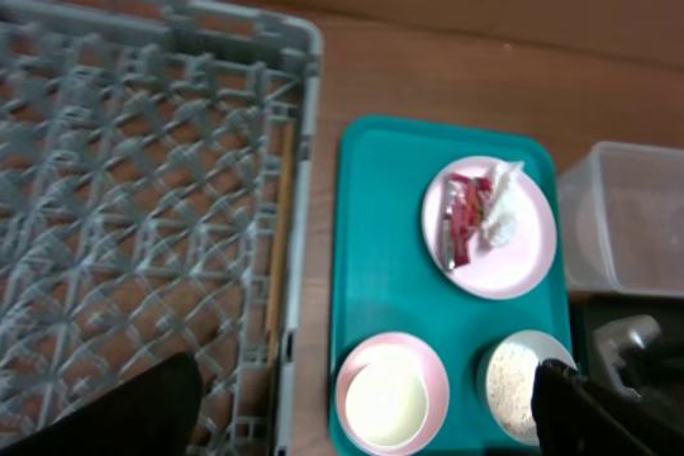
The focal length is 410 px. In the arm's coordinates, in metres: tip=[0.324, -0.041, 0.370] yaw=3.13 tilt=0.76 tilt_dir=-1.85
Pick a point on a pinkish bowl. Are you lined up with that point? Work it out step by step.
Pinkish bowl: at (390, 346)
Going straight down, the gripper lands at: (287, 349)
Gap right in the image ≈ 0.110 m
Gap up in the image ≈ 0.002 m
Image right, in the arm's axes = (cos(yaw), sin(yaw)) = (cos(3.13), sin(3.13)) = (-1.000, 0.012)
Image up, in the arm's axes = (-sin(yaw), cos(yaw)) = (-0.012, -1.000)
Move = gap right * image right + gap up * image up = 0.110 * (-1.000, 0.012) + 0.002 * (-0.012, -1.000) = (-0.110, -0.001) m
Target = tip + move = (0.324, -0.041) + (-0.110, -0.001) = (0.214, -0.042) m
Distance to move = sqrt((-0.110)^2 + (-0.001)^2) = 0.110 m
Lined up (within 0.02 m)? 0.110 >= 0.02, so no
